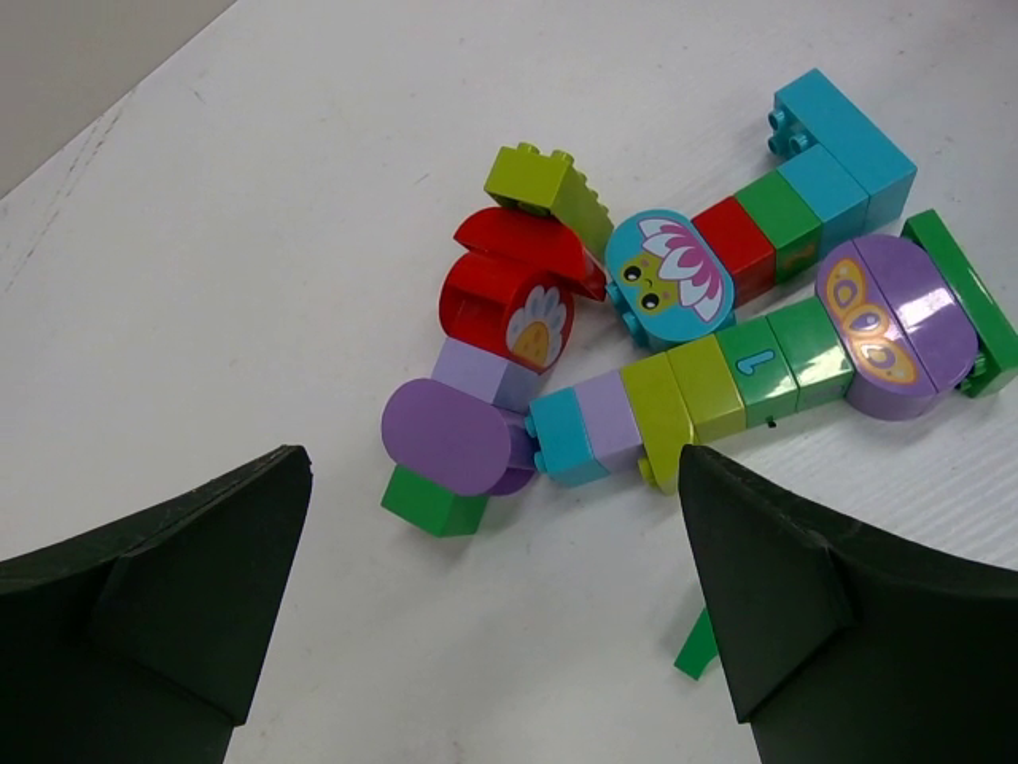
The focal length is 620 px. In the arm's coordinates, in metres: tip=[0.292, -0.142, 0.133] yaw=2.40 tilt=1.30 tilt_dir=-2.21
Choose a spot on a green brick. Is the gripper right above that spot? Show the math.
Green brick: pixel (772, 202)
Where the gripper would land: (604, 537)
Offset right in the image ≈ 0.083 m
Offset up in the image ≈ 0.118 m
Image right, in the arm's axes = (cos(yaw), sin(yaw)) = (cos(2.40), sin(2.40)) = (-0.737, 0.675)
Image up, in the arm's axes = (-sin(yaw), cos(yaw)) = (-0.675, -0.737)
Move = offset right * image right + offset up * image up = 0.083 * (-0.737, 0.675) + 0.118 * (-0.675, -0.737) = (-0.141, -0.031) m
New position = tip + move = (0.292, -0.142) + (-0.141, -0.031) = (0.151, -0.173) m
Length of the move = sqrt((-0.141)^2 + (-0.031)^2) = 0.144 m
Lined up (within 0.02 m)? 0.144 >= 0.02, so no
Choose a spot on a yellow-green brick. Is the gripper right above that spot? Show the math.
Yellow-green brick: pixel (705, 381)
Where the gripper would land: (604, 537)
Offset right in the image ≈ 0.050 m
Offset up in the image ≈ 0.048 m
Image right, in the arm's axes = (cos(yaw), sin(yaw)) = (cos(2.40), sin(2.40)) = (-0.737, 0.675)
Image up, in the arm's axes = (-sin(yaw), cos(yaw)) = (-0.675, -0.737)
Move = offset right * image right + offset up * image up = 0.050 * (-0.737, 0.675) + 0.048 * (-0.675, -0.737) = (-0.069, -0.002) m
New position = tip + move = (0.292, -0.142) + (-0.069, -0.002) = (0.223, -0.144) m
Length of the move = sqrt((-0.069)^2 + (-0.002)^2) = 0.069 m
Lined up (within 0.02 m)? 0.069 >= 0.02, so no
